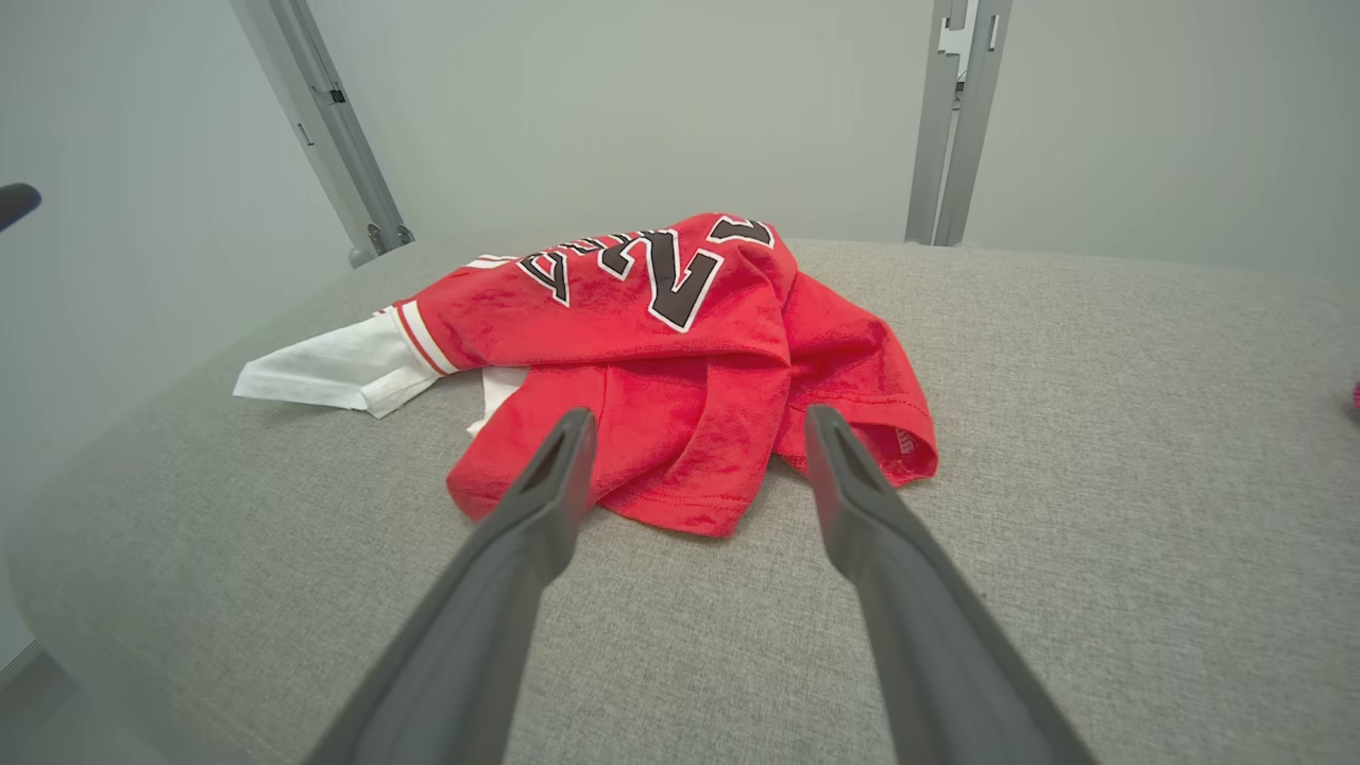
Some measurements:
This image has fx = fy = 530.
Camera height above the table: 8.3 inches.
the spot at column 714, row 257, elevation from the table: 3.2 inches.
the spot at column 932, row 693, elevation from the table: 5.5 inches.
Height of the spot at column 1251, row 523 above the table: 0.0 inches.
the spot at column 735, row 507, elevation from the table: 0.7 inches.
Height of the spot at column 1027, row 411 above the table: 0.0 inches.
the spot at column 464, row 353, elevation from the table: 1.2 inches.
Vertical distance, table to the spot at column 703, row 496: 0.7 inches.
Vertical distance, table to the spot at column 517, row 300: 2.3 inches.
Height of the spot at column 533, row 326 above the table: 1.8 inches.
